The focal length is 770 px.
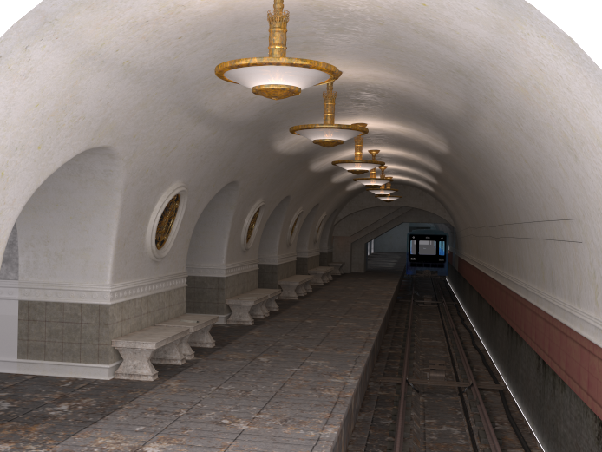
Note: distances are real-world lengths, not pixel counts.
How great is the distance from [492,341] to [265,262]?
6.52 metres

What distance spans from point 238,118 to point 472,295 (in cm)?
1698

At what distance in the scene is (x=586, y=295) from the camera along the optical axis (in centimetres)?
800

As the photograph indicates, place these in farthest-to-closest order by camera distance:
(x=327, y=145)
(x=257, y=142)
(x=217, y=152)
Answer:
(x=257, y=142)
(x=217, y=152)
(x=327, y=145)

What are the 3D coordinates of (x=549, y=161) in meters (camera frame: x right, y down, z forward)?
(2.47, -0.64, 7.82)

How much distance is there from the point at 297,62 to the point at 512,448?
7.46 m

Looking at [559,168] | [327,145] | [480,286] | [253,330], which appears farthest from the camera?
[480,286]

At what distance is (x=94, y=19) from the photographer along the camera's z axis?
5.97 metres

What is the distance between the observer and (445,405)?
1410 centimetres

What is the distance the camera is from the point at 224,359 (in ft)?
37.9

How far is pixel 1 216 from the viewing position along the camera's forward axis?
6.89 m

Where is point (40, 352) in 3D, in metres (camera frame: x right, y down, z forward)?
(-3.43, 1.67, 9.92)

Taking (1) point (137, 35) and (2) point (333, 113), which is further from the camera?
(2) point (333, 113)

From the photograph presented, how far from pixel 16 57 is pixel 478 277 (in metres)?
18.5

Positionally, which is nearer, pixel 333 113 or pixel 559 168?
pixel 559 168

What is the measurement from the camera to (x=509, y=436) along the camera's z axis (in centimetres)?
1163

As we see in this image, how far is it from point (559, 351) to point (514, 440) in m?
2.53

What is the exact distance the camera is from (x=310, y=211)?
2534cm

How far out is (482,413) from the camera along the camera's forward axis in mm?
12571

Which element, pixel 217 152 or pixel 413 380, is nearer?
pixel 217 152

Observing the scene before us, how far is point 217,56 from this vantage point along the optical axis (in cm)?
813

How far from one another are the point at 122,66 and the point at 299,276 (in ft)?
57.1

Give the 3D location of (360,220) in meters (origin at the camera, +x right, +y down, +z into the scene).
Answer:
(2.65, -0.23, 34.77)
